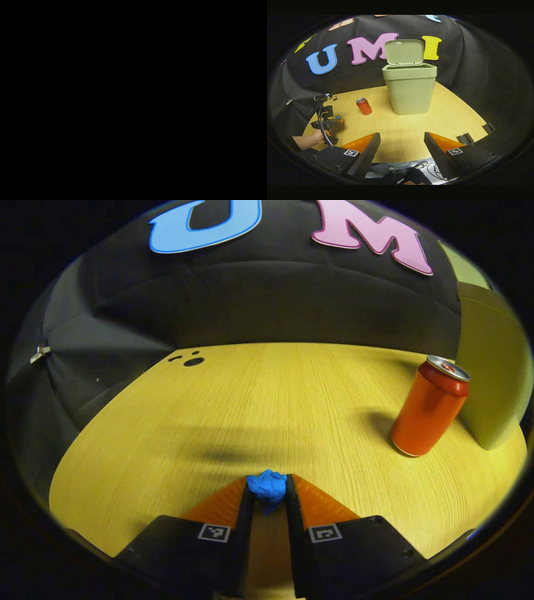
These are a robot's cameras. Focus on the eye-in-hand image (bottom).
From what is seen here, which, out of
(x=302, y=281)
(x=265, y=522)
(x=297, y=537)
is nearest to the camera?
(x=297, y=537)

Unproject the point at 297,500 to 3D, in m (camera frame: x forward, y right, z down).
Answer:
(0.097, 0.020, 0.074)

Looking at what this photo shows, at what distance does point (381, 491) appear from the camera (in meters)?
0.125

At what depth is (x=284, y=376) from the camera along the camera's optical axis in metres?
0.319

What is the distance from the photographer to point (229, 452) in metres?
0.183

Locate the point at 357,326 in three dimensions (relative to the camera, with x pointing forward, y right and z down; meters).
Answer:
(0.390, 0.239, -0.223)

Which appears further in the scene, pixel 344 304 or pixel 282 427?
pixel 344 304

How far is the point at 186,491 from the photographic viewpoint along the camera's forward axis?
13.9 centimetres

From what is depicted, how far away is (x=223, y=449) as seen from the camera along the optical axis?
187 mm

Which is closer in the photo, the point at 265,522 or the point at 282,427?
the point at 265,522

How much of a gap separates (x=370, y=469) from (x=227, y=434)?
16.9 centimetres

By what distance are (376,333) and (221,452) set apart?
0.497 meters

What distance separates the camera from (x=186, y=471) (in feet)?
0.526

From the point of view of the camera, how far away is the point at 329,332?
419mm

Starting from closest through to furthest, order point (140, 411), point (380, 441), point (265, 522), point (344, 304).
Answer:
point (265, 522)
point (380, 441)
point (140, 411)
point (344, 304)

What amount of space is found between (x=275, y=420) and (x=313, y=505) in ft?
0.467

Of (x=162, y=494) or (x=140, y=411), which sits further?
(x=140, y=411)

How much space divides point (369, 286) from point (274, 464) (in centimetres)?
47.1

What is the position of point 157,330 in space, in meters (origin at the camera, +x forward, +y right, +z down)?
(0.419, -0.323, -0.238)

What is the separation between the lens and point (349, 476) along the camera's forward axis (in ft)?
0.483

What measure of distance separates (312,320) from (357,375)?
0.660 ft

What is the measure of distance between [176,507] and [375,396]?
319 millimetres

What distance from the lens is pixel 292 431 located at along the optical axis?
0.207 m
